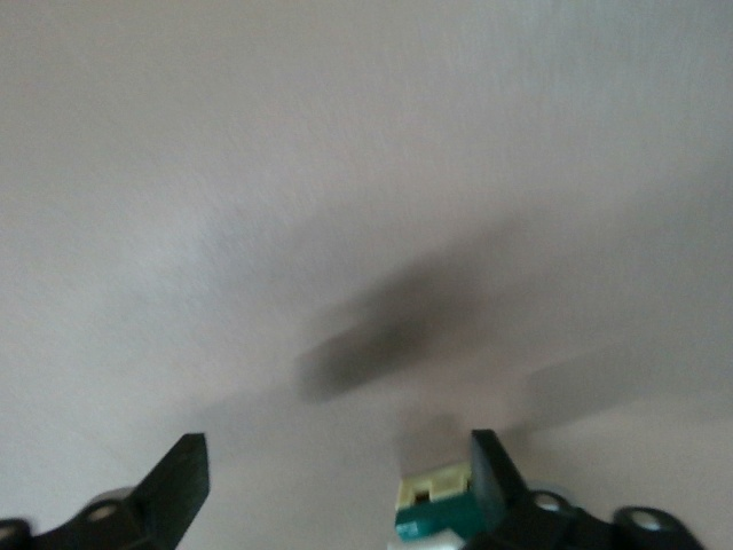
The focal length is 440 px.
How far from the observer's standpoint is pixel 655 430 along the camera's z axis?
151 millimetres

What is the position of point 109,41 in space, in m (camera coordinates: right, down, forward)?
(-0.089, -0.080, 0.150)

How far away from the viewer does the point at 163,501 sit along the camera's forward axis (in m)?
0.116

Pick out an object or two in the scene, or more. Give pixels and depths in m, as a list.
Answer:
- switch (433, 507): 0.159 m

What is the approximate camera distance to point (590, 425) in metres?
0.155

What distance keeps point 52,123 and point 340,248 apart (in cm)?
11.9

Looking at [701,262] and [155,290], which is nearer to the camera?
[701,262]

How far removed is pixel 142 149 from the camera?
0.159m

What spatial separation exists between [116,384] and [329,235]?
125 millimetres

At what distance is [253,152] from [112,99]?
5.6 centimetres

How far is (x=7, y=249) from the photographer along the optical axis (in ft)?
0.614

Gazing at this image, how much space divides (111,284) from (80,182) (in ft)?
0.136

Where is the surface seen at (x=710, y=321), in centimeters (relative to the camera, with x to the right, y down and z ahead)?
(10.6, 1.4, 13.6)

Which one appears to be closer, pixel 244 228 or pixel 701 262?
pixel 701 262

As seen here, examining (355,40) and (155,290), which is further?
(155,290)

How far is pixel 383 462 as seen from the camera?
0.179 m

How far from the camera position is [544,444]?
16.1 cm

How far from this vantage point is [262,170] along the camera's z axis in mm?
153
